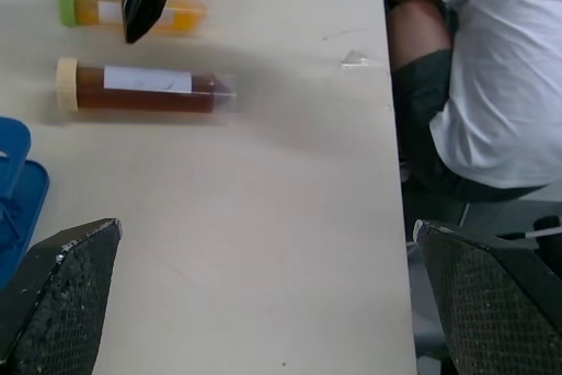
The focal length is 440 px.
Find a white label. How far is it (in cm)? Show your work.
Location: (134, 79)
Edge pixels: (104, 76), (191, 82)
Span in pixels = √((191 - 104)² + (82 - 76)²) = 87 px
True span ≈ 5.7 cm
Distance = focal length × true span / span in pixels = 440 × 5.7 / 87 = 28.8 cm
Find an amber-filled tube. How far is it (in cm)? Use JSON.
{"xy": [90, 90], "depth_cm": 27.5}
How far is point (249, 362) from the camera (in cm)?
22.3
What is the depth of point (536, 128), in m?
0.689
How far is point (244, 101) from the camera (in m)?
0.329
